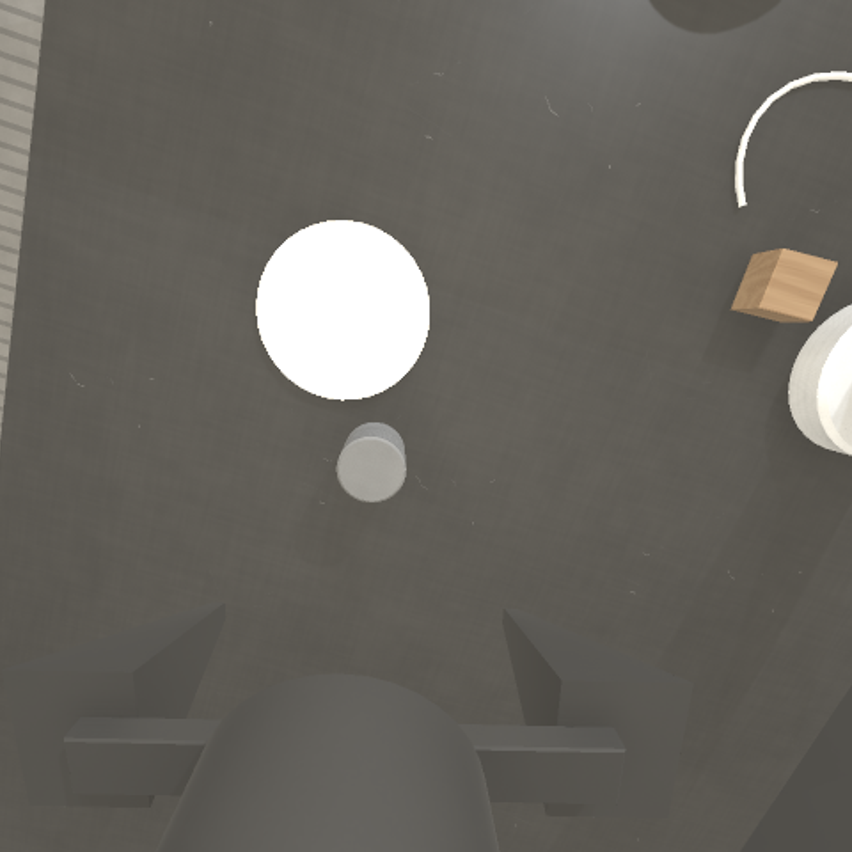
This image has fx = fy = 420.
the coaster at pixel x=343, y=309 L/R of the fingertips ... left
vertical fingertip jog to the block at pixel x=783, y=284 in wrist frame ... up: 11.7 cm
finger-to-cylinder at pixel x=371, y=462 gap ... 8.7 cm
